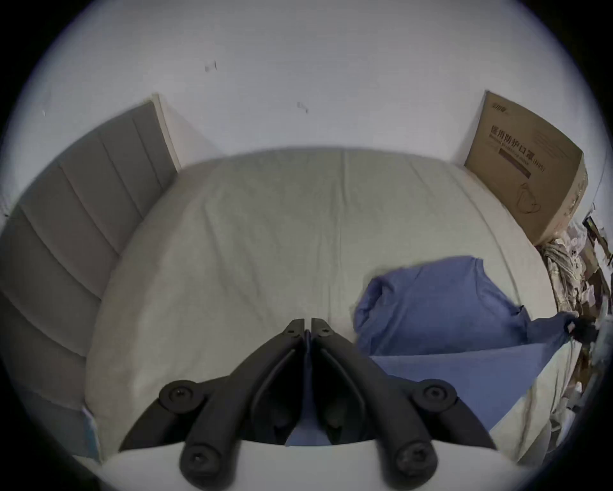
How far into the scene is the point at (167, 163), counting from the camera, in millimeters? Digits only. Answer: 559
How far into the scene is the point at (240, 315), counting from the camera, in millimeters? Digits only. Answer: 260
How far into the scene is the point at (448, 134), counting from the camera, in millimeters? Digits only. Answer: 599
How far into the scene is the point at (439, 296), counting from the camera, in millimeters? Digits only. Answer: 258
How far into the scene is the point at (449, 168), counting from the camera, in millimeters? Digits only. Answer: 637
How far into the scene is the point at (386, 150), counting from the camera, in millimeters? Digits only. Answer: 696
